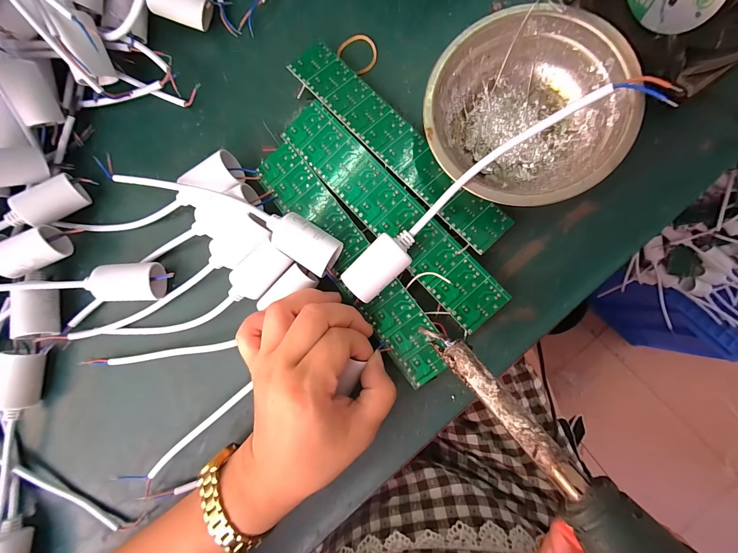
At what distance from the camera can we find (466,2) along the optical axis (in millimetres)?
262

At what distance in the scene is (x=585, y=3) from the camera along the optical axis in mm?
242

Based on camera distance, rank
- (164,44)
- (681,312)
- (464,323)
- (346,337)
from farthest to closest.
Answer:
(681,312), (164,44), (464,323), (346,337)

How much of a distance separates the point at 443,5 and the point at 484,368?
0.279 meters

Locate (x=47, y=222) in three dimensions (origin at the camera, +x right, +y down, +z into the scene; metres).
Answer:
(-0.263, -0.045, 0.272)

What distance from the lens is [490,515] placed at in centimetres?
28.9

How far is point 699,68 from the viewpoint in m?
0.211

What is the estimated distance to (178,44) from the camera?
290 millimetres

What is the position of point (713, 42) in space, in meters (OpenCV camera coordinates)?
(0.230, -0.157, 0.222)

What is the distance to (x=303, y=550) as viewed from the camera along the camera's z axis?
245 millimetres

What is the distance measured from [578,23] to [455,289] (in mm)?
186

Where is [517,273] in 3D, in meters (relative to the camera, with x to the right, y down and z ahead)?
(0.109, -0.002, 0.245)

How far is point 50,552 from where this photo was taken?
0.899 ft

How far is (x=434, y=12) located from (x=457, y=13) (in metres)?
0.019

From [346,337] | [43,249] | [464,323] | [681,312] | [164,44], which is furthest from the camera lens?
[681,312]

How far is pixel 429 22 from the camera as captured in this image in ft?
0.869

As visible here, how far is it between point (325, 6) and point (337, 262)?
0.702ft

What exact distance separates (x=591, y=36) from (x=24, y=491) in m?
0.543

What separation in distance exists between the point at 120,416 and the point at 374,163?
0.291 m

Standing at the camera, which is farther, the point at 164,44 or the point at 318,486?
the point at 164,44

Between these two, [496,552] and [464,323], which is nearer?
[464,323]

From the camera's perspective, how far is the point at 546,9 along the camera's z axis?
8.37 inches

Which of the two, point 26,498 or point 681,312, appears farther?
point 681,312
